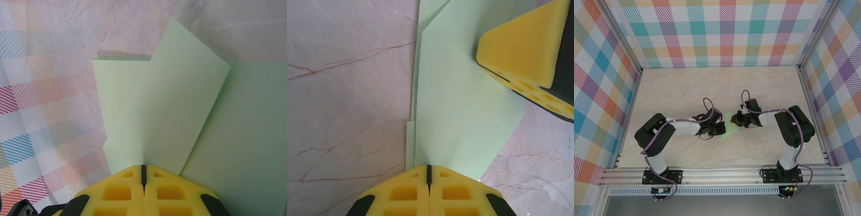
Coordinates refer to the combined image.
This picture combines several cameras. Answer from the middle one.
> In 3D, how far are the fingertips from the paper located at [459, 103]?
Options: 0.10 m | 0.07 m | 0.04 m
0.04 m
